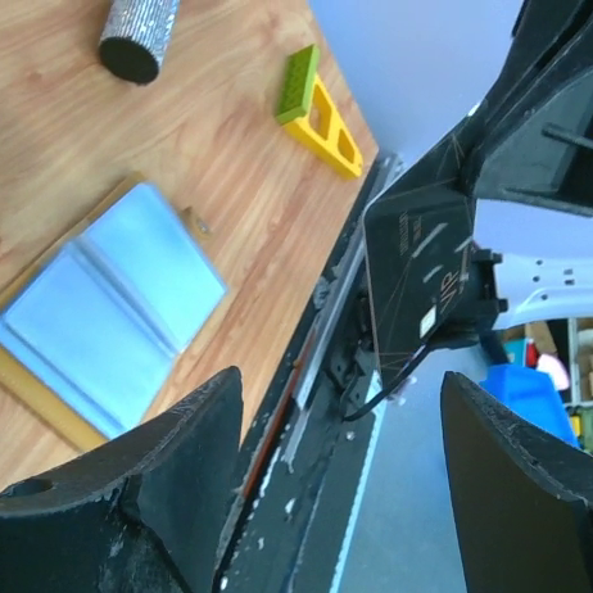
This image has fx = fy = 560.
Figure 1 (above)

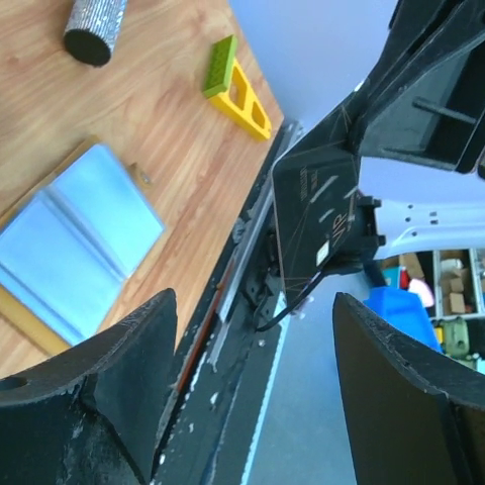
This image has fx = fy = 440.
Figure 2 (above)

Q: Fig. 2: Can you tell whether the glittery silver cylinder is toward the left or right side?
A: left
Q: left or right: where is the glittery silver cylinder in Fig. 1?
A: left
